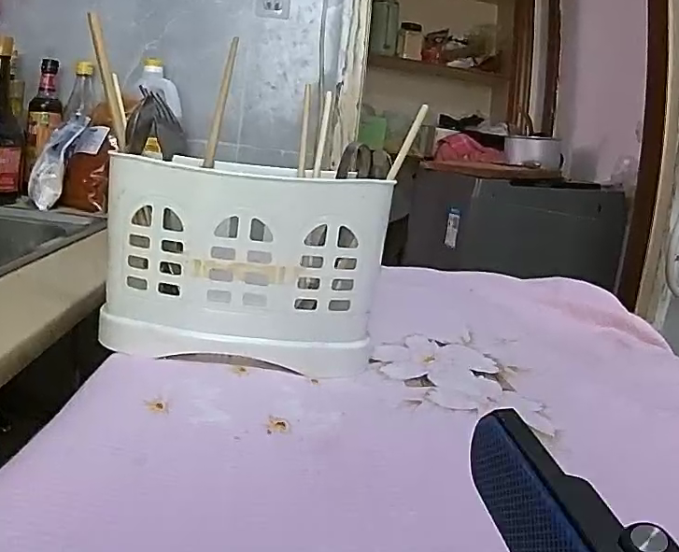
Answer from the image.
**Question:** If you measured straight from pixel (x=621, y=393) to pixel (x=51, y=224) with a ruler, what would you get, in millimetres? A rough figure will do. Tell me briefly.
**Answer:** About 687 mm, straight-line.

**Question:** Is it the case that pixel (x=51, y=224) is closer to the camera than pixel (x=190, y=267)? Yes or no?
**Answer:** no

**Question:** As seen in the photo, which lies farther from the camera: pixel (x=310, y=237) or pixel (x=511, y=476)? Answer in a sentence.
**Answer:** Pixel (x=310, y=237) is further.

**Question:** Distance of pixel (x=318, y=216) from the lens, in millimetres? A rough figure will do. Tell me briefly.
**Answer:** Depth: 336 mm.

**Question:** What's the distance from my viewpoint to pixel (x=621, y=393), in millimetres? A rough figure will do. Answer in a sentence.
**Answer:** Its depth is about 389 mm.

